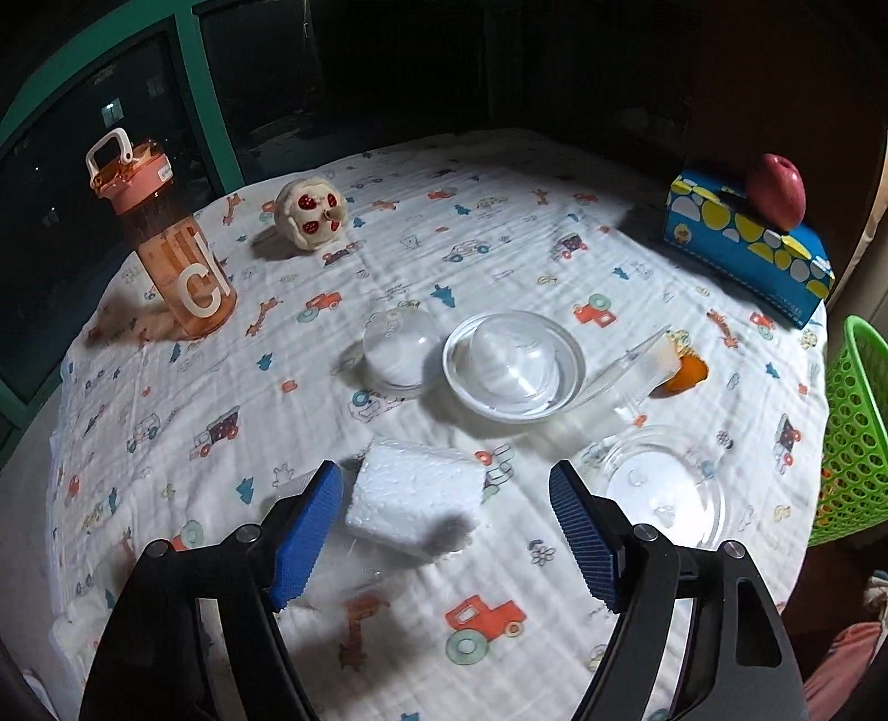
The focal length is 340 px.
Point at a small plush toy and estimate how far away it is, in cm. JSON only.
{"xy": [310, 213], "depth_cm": 31.4}
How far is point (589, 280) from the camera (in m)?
0.29
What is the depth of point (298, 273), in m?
0.34
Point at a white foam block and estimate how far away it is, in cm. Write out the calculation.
Pixel: (413, 496)
Opposite edges: (356, 478), (478, 517)
Span in pixels = √((478 - 356)² + (517 - 478)²) = 128 px
Physical span ≈ 5.9 cm
Distance = focal length × physical span / span in pixels = 340 × 5.9 / 128 = 15.7 cm
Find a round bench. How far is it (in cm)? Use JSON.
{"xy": [499, 183], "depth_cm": 43.6}
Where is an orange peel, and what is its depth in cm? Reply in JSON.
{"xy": [685, 371], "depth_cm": 19.5}
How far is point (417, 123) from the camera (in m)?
0.54
